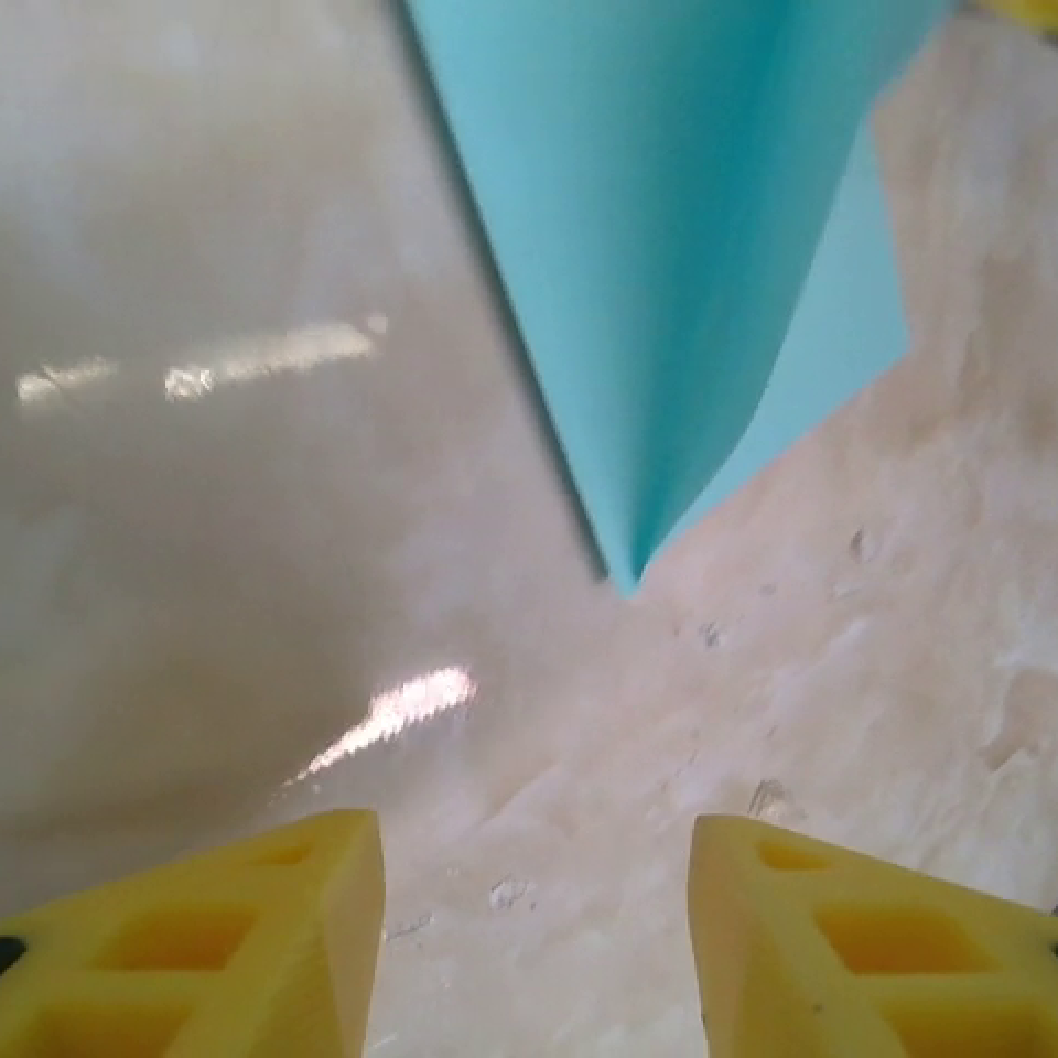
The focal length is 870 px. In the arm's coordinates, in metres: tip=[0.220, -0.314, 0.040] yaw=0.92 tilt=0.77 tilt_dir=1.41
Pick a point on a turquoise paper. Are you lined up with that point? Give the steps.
Turquoise paper: at (668, 164)
Where the gripper would land, going straight down: (393, 770)
Error right in the picture ≈ 0.050 m
Error up in the picture ≈ 0.087 m
Picture right, in the arm's axes = (cos(yaw), sin(yaw)) = (cos(0.92), sin(0.92)) = (0.606, 0.796)
Picture up, in the arm's axes = (-sin(yaw), cos(yaw)) = (-0.796, 0.606)
Move = error right × picture right + error up × picture up = 0.050 × (0.606, 0.796) + 0.087 × (-0.796, 0.606) = (-0.039, 0.093) m
New position = tip + move = (0.220, -0.314) + (-0.039, 0.093) = (0.181, -0.221) m
Length of the move = √((-0.039)² + 0.093²) = 0.101 m
Lined up (within 0.02 m)? 0.101 ≥ 0.02, so no
